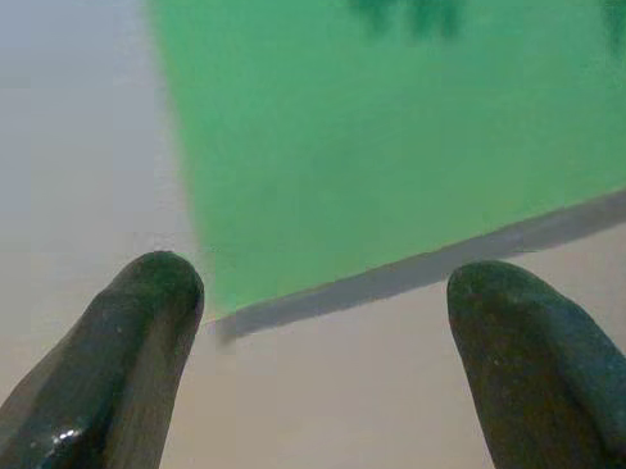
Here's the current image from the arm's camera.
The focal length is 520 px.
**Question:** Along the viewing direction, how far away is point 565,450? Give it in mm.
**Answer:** 67 millimetres.

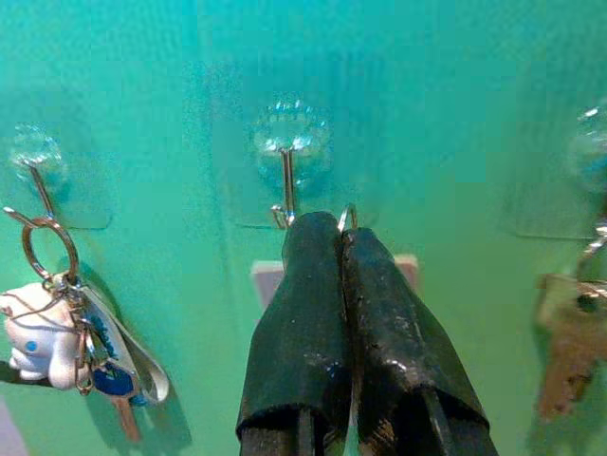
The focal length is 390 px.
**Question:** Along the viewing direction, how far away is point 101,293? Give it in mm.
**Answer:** 167 millimetres.

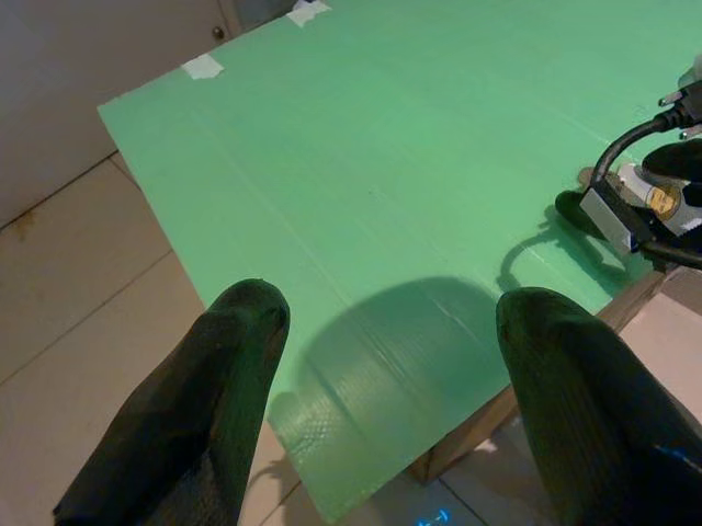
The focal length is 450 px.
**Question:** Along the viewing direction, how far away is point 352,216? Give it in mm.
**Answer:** 332 millimetres.

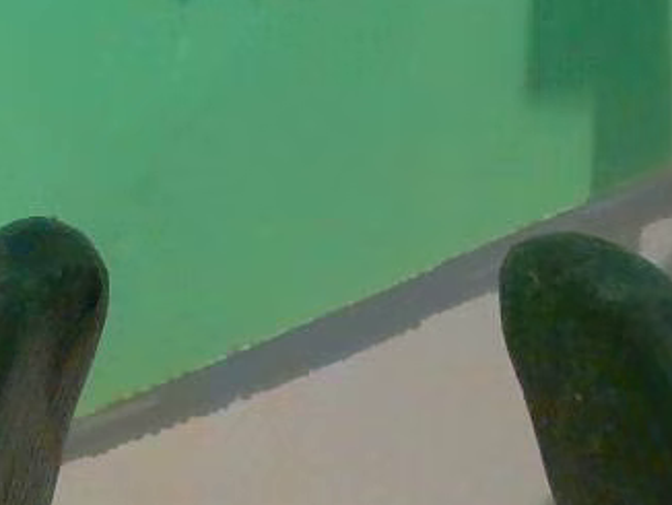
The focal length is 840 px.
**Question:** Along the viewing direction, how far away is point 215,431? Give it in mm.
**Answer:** 297 millimetres.

